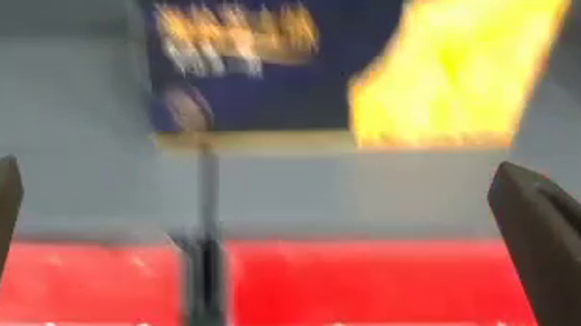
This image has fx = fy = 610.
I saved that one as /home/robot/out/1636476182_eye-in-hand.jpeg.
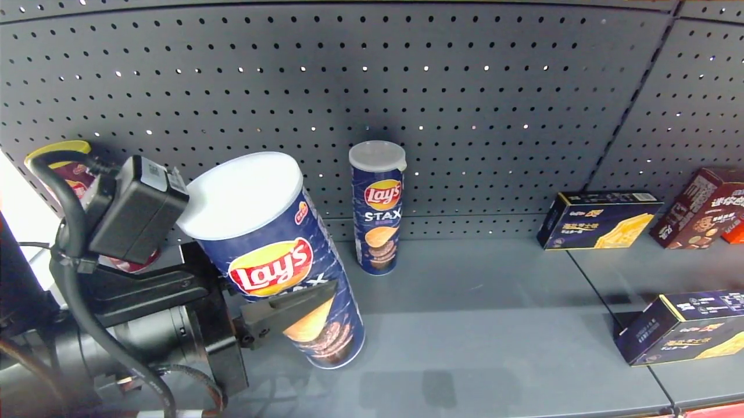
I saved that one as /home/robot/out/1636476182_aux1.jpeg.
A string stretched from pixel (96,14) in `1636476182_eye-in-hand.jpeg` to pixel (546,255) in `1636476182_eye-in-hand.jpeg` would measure 30.4 centimetres.
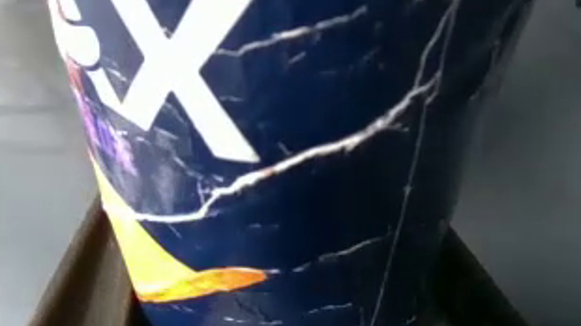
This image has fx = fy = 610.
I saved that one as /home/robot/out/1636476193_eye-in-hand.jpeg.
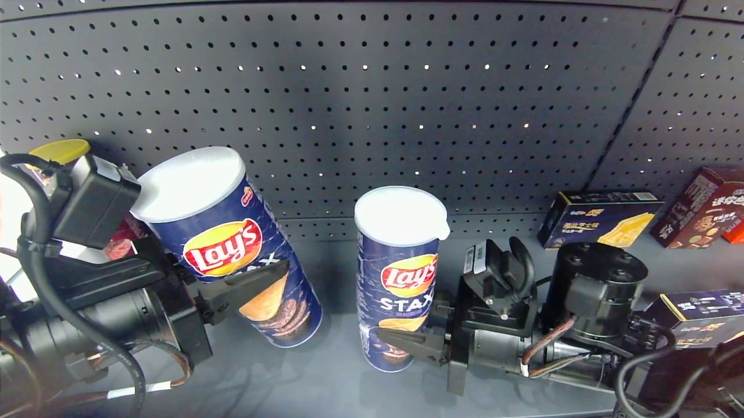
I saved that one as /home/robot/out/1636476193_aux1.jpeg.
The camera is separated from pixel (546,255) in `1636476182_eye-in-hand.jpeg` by 10.8 centimetres.
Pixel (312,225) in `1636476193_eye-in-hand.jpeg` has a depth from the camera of 6.7 centimetres.
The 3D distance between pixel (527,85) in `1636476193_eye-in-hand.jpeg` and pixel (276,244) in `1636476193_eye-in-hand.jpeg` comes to 25.2 centimetres.
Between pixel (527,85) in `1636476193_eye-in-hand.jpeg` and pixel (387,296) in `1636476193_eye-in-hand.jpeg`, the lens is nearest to pixel (387,296) in `1636476193_eye-in-hand.jpeg`.
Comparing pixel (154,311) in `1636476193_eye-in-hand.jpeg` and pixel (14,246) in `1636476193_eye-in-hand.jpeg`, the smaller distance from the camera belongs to pixel (154,311) in `1636476193_eye-in-hand.jpeg`.
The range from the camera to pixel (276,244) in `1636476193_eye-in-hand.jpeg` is 6.8 centimetres.
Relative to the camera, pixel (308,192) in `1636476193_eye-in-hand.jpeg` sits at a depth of 6.3 centimetres.
